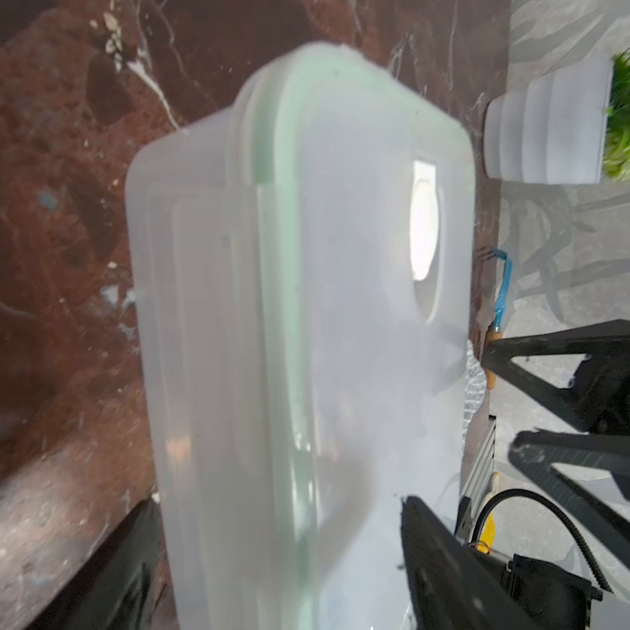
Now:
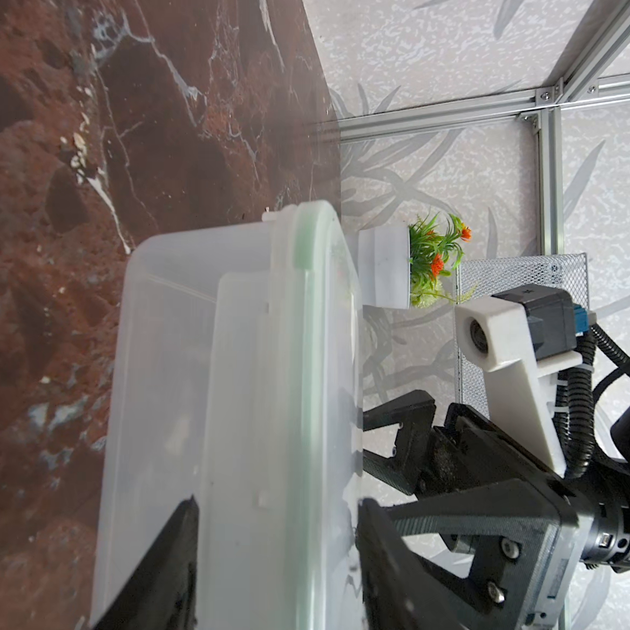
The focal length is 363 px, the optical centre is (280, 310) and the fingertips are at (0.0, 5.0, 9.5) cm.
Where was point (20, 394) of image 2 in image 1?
[90, 277]
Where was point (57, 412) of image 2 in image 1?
[128, 293]
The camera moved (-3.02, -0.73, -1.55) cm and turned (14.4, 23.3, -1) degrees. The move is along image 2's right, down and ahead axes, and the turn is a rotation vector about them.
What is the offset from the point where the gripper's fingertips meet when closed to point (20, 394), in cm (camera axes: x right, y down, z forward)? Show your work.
Match in image 1: (90, 277)
Lens distortion: small
With the camera's turn undone = (90, 277) rotated by (-14.4, -23.3, 1) degrees = (-171, 369)
Shift in x = -171 - 20 = -191 px
Pixels from centre = -171 - 280 = -451 px
Depth = (focal length · move right - pixels from centre · move ahead) / shift = (363 · (-3.02) - (-451) · (-1.55)) / (-191) = (-1096.26 - 699.05) / (-191) = -1795.31 / (-191) = 9.4 cm
Right of the camera = (x - centre x) · depth / focal length = (20 - 280) · 9.4 / 363 = -6.7 cm
Down from the camera = (y - centre y) · depth / focal length = (394 - 310) · 9.4 / 363 = 2.2 cm
Offset = (right, down, depth) - fingertips = (-6.7, 2.2, 9.4) - (0.0, 5.0, 9.5) = (-6.7, -2.8, -0.1) cm
Between the fingers? no
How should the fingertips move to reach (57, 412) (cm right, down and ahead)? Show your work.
Match in image 1: (128, 293)
Lens distortion: small
With the camera's turn undone = (128, 293) rotated by (-14.4, -23.3, 1) degrees = (-104, 391)
Shift in x = -104 - 57 = -161 px
Pixels from centre = -104 - 280 = -384 px
Depth = (focal length · move right - pixels from centre · move ahead) / shift = (363 · (-3.02) - (-384) · (-1.55)) / (-161) = (-1096.26 - 595.2) / (-161) = -1691.46 / (-161) = 10.5 cm
Right of the camera ≈ -6.4 cm
Down from the camera ≈ 2.8 cm
Offset = (right, down, depth) - fingertips = (-6.4, 2.8, 10.5) - (0.0, 5.0, 9.5) = (-6.4, -2.2, 1.0) cm
Between the fingers? no
